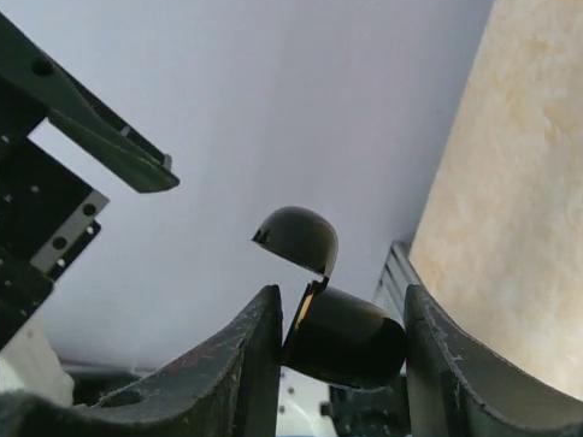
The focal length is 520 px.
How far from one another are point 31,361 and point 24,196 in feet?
0.750

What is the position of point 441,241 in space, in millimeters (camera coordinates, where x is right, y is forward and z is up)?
(193, 651, -29)

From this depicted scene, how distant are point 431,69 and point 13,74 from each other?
1.899 ft

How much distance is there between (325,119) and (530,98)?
285mm

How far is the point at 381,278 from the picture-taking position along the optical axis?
2.724ft

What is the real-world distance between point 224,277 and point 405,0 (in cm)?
46.5

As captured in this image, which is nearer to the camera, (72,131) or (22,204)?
(72,131)

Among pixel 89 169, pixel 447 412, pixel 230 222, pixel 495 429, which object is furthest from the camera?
pixel 230 222

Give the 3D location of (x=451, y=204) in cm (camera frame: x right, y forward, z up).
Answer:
(20.3, 64.2, 1.8)

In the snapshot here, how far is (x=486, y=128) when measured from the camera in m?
0.584

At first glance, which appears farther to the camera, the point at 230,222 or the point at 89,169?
the point at 230,222

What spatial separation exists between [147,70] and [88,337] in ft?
1.355

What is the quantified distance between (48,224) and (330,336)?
0.183 meters

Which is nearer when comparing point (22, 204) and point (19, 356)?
point (22, 204)

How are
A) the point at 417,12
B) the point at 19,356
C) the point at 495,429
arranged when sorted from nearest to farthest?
the point at 495,429, the point at 19,356, the point at 417,12

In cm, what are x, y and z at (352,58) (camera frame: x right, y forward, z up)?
(8.1, 68.1, 21.0)

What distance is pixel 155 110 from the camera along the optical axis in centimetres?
69.1

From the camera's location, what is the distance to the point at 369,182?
2.487 feet

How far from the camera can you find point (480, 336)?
0.529 meters

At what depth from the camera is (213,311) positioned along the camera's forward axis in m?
0.826

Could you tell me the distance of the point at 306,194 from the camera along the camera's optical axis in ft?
2.484

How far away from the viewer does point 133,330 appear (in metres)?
0.827

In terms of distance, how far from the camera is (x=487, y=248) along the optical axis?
1.785ft
